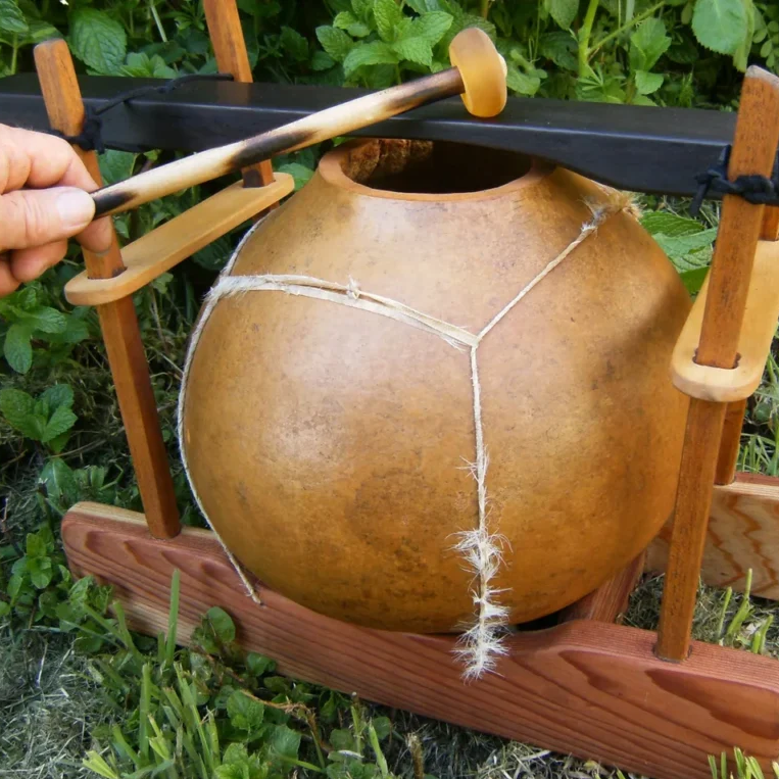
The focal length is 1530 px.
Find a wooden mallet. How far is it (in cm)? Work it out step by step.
Position in the image: (328, 125)
Opposite edges: (96, 206), (503, 61)
Size in pixels = √((503 − 96)² + (206 − 61)²) = 432 px
Real size ≈ 22.5 cm
Depth = focal length × real size ÷ size in pixels = 1530 × 22.5 ÷ 432 = 79.7 cm
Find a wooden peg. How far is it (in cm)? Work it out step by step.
Position in the image: (720, 354)
Opposite edges: (666, 655), (762, 70)
Size in pixels = √((762 − 666)² + (655 − 70)²) = 593 px
Real size ≈ 29.3 cm
Depth = focal length × real size ÷ size in pixels = 1530 × 29.3 ÷ 593 = 75.6 cm
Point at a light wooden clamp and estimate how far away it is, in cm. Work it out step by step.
Position in the image: (178, 239)
Opposite edges: (71, 302), (291, 177)
Size in pixels = √((291 − 71)² + (302 − 177)²) = 253 px
Real size ≈ 15.1 cm
Depth = focal length × real size ÷ size in pixels = 1530 × 15.1 ÷ 253 = 91.3 cm
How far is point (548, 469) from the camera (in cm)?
78.5
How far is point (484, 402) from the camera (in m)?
0.772
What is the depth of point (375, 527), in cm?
79.2
